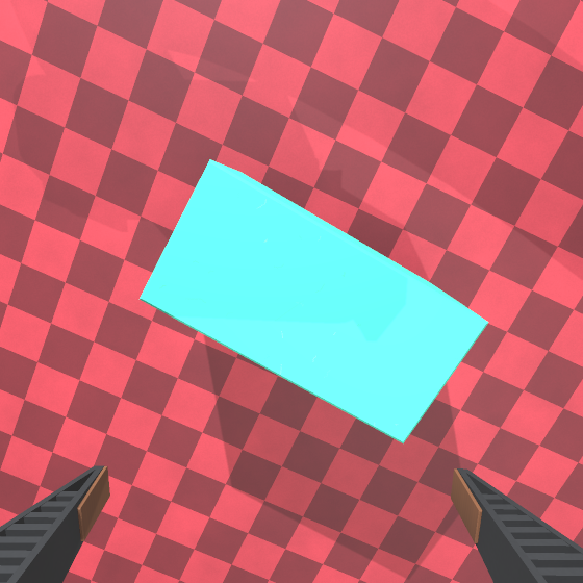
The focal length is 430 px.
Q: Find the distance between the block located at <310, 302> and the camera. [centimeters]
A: About 17.4 centimeters
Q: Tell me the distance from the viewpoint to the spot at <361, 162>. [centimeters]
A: About 24.2 centimeters
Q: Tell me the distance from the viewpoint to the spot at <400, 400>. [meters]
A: About 0.181 meters
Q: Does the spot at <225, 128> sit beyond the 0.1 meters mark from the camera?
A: Yes
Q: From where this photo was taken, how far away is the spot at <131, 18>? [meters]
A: About 0.230 meters
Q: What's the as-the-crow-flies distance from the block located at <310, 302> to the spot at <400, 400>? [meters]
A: About 0.056 meters
